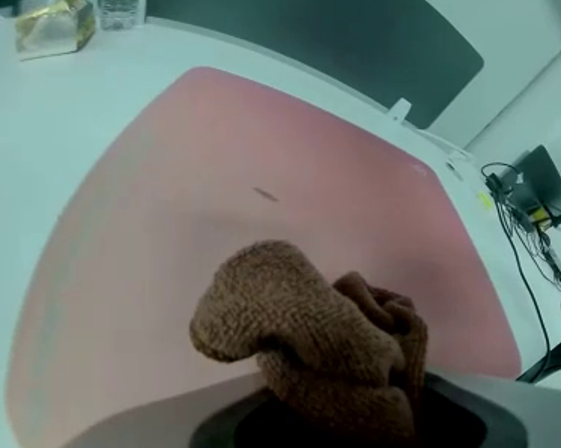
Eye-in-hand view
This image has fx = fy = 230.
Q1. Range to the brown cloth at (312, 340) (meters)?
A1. 0.059 m

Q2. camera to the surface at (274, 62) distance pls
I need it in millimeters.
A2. 417 mm

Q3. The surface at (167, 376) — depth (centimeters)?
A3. 9.4 cm

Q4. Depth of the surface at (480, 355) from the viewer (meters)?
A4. 0.139 m

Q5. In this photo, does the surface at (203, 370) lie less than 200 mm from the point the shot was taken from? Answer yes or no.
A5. yes

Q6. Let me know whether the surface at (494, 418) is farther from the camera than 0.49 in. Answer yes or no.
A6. yes

